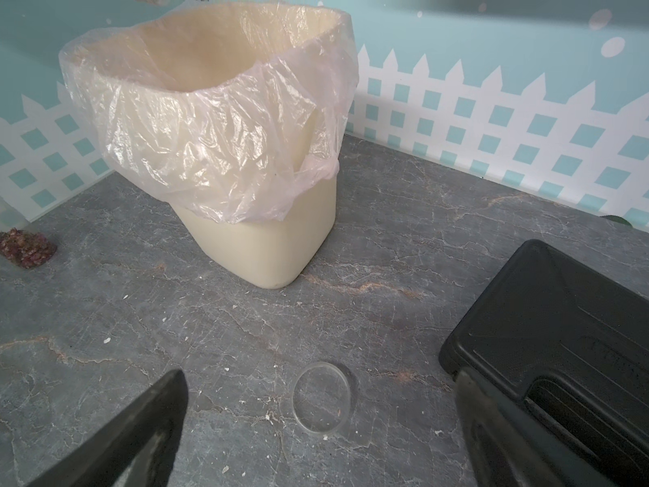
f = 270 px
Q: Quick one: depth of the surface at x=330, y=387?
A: ~310 millimeters.
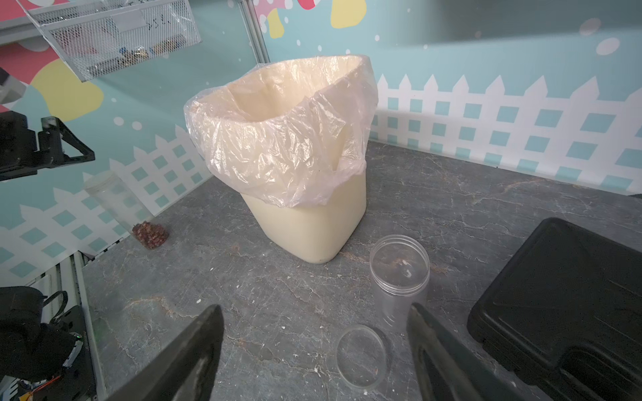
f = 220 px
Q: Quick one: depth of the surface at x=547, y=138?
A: ~428 millimeters.
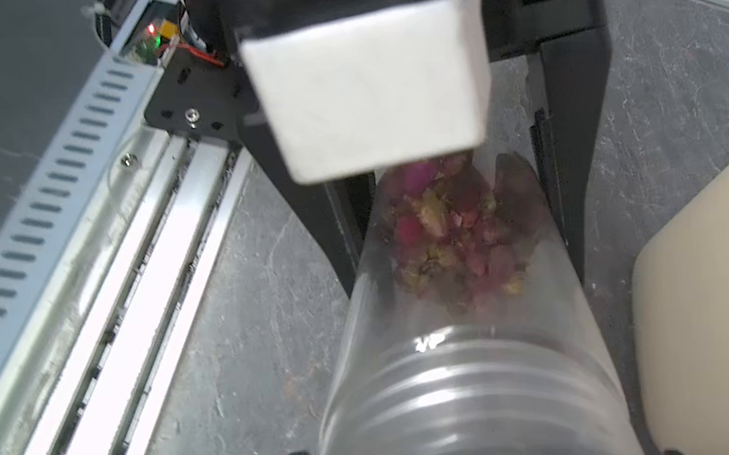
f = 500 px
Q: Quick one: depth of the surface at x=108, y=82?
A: ~432 millimeters.
